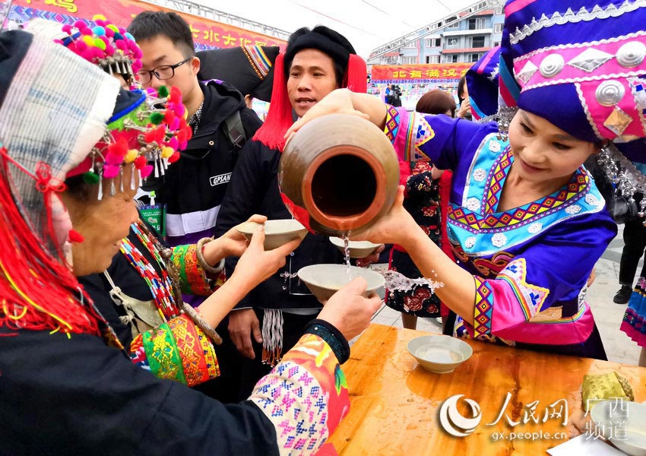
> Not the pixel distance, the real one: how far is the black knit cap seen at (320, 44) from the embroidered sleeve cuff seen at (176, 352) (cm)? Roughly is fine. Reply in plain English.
~87cm
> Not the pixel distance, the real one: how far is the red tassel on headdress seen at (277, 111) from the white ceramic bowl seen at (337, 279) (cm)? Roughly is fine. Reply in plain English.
~62cm
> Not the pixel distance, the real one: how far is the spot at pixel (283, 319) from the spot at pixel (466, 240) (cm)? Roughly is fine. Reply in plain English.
~55cm
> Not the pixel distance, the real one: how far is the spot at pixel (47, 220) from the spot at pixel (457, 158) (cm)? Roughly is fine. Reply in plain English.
~90cm
